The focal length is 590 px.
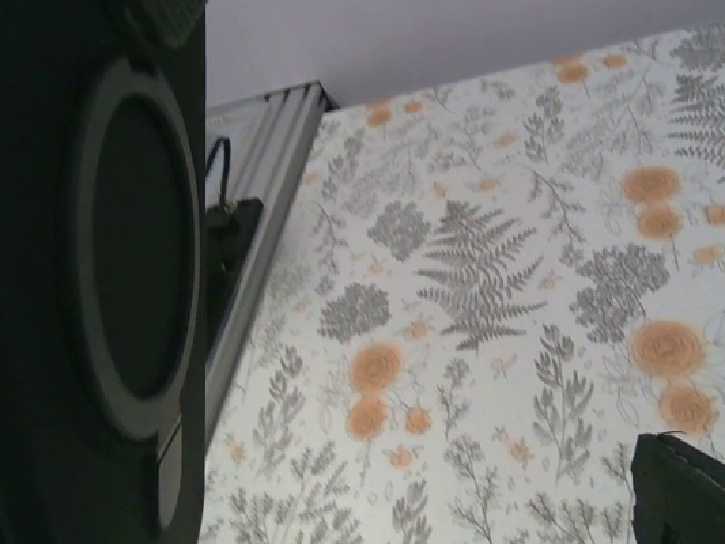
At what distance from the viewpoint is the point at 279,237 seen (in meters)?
0.57

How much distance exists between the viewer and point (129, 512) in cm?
8.2

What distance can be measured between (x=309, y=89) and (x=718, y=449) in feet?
1.95

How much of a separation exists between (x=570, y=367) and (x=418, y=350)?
10.8cm

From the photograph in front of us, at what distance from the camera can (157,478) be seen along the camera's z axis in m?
0.09

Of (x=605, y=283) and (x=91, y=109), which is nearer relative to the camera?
(x=91, y=109)

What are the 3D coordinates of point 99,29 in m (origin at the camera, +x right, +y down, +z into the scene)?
(-0.033, -0.030, 0.074)

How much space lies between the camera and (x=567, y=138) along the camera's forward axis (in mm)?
504

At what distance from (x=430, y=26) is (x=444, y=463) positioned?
486 mm

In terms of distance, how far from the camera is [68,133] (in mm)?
67

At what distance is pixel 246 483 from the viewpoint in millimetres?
409

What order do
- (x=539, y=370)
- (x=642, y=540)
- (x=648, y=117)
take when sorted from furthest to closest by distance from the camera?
(x=648, y=117) → (x=539, y=370) → (x=642, y=540)

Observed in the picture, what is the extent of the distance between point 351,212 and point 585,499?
1.068 feet

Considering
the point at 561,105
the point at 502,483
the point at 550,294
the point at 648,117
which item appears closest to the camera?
the point at 502,483

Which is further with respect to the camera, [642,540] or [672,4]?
[672,4]

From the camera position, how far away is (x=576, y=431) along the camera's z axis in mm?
343

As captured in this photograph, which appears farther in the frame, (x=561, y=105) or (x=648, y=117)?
(x=561, y=105)

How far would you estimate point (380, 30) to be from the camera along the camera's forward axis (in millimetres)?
664

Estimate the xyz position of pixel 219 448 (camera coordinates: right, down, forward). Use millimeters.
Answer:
(-106, 131, 438)

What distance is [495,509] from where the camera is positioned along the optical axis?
13.13 inches

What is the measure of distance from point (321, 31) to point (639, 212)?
430 millimetres

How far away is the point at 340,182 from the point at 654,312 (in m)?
0.33

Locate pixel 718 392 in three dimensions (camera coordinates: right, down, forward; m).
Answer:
(0.204, 0.069, 0.325)
